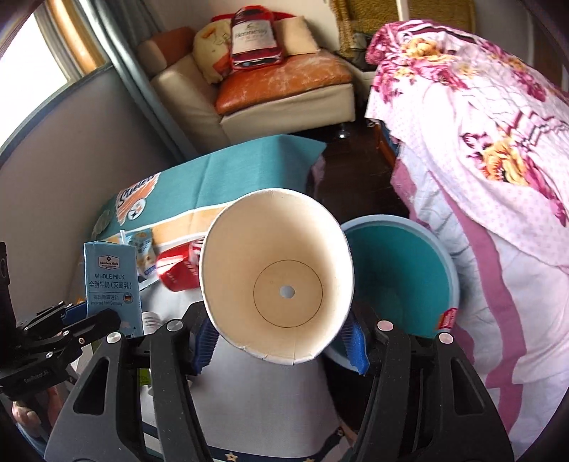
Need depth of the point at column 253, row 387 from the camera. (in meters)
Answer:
approx. 0.191 meters
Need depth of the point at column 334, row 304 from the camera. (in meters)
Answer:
approx. 0.089 meters
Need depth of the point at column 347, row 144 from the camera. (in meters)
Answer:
approx. 1.090 meters
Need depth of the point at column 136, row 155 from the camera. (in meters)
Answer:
approx. 0.800 meters
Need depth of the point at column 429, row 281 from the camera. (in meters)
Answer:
approx. 0.307 meters
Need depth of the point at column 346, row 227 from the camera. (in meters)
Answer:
approx. 0.324 meters
